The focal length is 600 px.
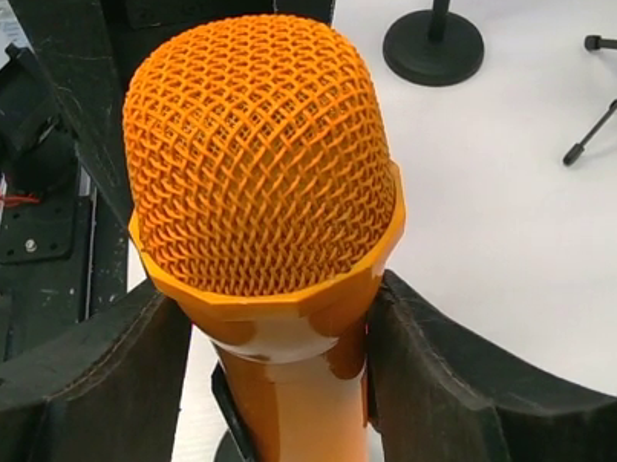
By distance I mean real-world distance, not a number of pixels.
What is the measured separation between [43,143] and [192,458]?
0.989 ft

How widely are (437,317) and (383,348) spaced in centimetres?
1.6

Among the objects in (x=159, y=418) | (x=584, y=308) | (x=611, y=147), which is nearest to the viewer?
(x=159, y=418)

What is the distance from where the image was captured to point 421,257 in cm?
53.0

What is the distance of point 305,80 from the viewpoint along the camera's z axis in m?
0.089

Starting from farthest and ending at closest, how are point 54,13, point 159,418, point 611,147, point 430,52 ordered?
1. point 430,52
2. point 611,147
3. point 54,13
4. point 159,418

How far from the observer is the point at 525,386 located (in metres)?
0.077

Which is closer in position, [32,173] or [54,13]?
[54,13]

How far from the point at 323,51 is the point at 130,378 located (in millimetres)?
59

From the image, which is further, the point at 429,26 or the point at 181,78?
the point at 429,26

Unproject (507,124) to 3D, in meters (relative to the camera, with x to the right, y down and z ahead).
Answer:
(0.199, -0.107, 0.603)

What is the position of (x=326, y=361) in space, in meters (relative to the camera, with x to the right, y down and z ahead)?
(0.004, 0.027, 0.125)

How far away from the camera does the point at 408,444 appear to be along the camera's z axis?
0.099 meters

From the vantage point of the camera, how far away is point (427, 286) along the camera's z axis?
1.692ft

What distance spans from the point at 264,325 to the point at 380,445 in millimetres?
386

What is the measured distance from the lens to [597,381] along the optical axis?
47.0cm

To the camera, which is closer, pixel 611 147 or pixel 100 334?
pixel 100 334

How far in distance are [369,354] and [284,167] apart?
0.226 feet

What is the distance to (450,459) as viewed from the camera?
0.074 m

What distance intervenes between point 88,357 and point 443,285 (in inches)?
17.89

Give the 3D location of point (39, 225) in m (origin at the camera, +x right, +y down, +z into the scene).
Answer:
(-0.251, -0.005, 0.550)

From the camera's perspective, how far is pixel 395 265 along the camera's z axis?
52.7cm

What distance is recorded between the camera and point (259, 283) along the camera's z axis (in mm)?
95
